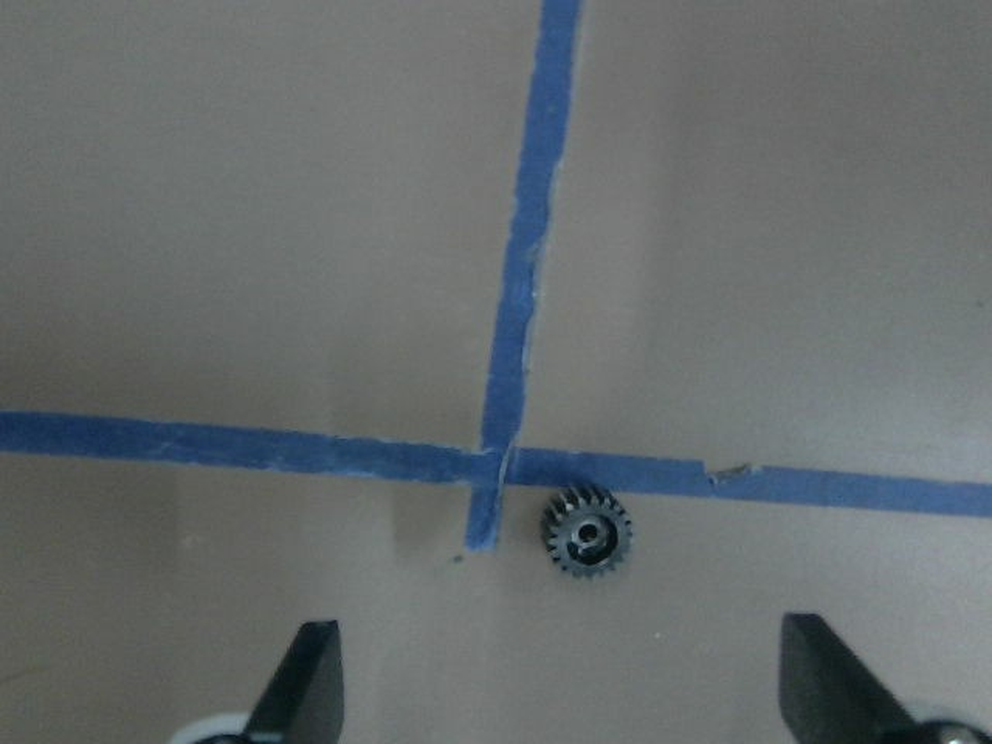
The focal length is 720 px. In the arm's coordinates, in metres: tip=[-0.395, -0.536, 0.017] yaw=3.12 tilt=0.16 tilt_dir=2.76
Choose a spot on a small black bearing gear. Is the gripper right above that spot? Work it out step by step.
Small black bearing gear: at (586, 533)
Spot straight below the gripper: (532, 577)
Error right in the picture ≈ 0.013 m
Error up in the picture ≈ 0.013 m
Picture right, in the arm's axes = (cos(yaw), sin(yaw)) = (cos(3.12), sin(3.12)) = (-1.000, 0.022)
Picture up, in the arm's axes = (-sin(yaw), cos(yaw)) = (-0.022, -1.000)
Move = error right · picture right + error up · picture up = 0.013 · (-1.000, 0.022) + 0.013 · (-0.022, -1.000) = (-0.013, -0.013) m
Target = tip + move = (-0.395, -0.536) + (-0.013, -0.013) = (-0.408, -0.549) m
Length of the move = √((-0.013)² + (-0.013)²) = 0.018 m
Lined up (within 0.02 m)? 0.018 < 0.02, so yes
